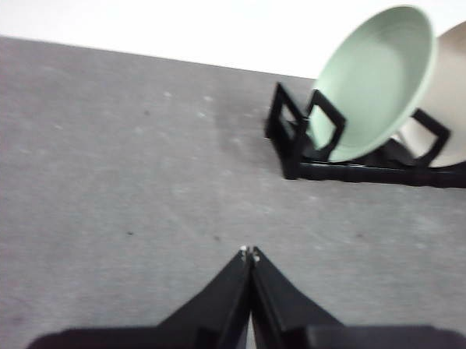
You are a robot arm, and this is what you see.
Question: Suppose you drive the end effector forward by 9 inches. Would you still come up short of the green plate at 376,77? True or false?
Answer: true

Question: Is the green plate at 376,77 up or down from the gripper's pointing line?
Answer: up

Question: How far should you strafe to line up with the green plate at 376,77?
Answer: right 15.9 centimetres

